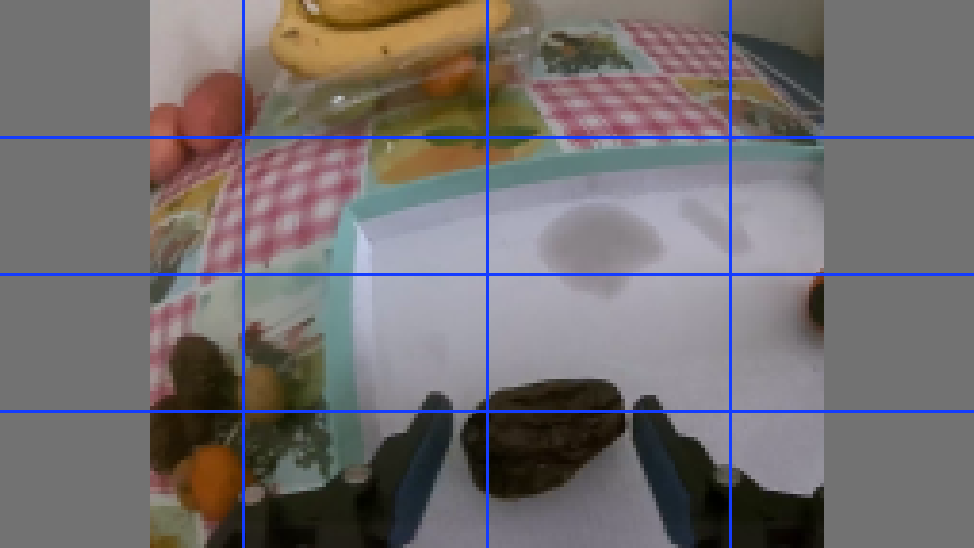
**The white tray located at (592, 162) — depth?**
16.4 cm.

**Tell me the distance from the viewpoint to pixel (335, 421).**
11.3 cm.

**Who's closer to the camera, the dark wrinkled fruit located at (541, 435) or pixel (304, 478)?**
The dark wrinkled fruit located at (541, 435).

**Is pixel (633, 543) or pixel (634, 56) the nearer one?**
Pixel (633, 543).

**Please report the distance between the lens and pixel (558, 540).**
10.9 cm.

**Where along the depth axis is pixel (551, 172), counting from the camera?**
16.6 cm.

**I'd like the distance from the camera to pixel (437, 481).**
12.5 cm.

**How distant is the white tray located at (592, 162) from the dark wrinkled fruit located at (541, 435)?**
12.2 cm.

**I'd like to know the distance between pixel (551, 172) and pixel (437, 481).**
13.8 cm.

